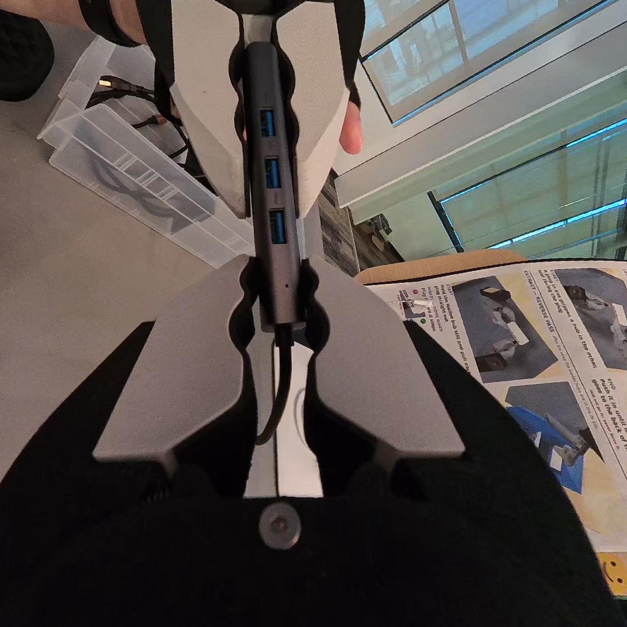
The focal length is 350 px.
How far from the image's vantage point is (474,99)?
10.083 feet

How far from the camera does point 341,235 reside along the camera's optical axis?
3.330 metres

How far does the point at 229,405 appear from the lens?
0.073m

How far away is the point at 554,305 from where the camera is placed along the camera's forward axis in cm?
42.8

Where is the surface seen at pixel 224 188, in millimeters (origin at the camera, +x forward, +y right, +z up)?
(127, -34, 48)

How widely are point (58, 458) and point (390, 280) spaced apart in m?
0.446

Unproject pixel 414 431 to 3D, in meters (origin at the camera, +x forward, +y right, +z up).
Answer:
(0.072, 0.019, -0.022)

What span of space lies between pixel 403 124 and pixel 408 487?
3731 millimetres

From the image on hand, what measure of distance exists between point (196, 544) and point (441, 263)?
47.5cm

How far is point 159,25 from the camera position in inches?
4.74

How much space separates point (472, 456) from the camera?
0.225 ft

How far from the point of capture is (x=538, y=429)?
1.253 feet

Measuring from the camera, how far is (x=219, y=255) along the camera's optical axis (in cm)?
42.5

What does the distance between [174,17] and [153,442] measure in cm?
15.2

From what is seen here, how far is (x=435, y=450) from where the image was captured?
69mm

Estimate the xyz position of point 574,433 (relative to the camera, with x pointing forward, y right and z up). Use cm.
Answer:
(37.6, 24.7, -11.0)

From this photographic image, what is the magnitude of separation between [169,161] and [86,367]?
0.187 metres
